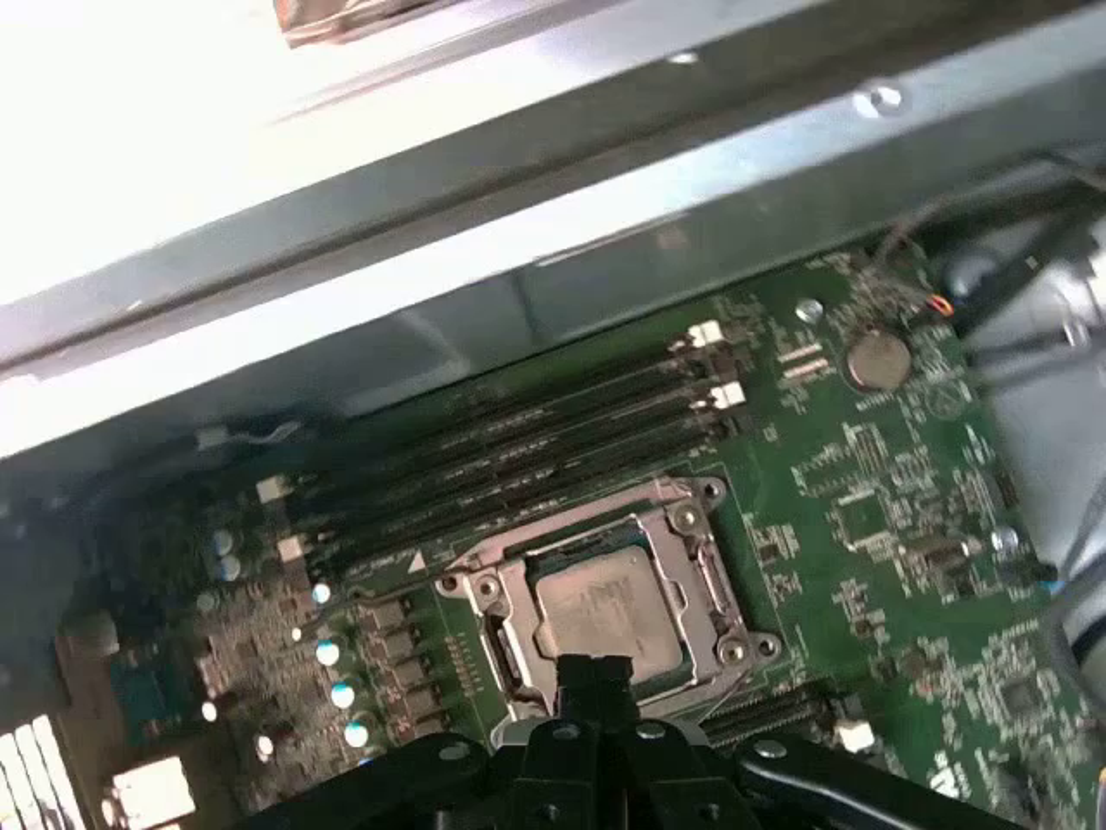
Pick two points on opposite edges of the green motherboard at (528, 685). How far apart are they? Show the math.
True span ~ 28.1 cm
Endpoints: (235, 785), (1019, 519)
Span in pixels = sqrt((1019 - 235)**2 + (785 - 519)**2) = 828 px
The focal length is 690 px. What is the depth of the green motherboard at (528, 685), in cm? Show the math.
Depth = focal length * true span / span in pixels = 690 * 28.1 / 828 = 23.4 cm
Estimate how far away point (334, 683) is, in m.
0.233
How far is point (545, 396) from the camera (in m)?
0.232
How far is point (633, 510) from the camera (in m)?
0.228
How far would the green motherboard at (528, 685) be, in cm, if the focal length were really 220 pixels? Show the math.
Depth = focal length * true span / span in pixels = 220 * 28.1 / 828 = 7.5 cm
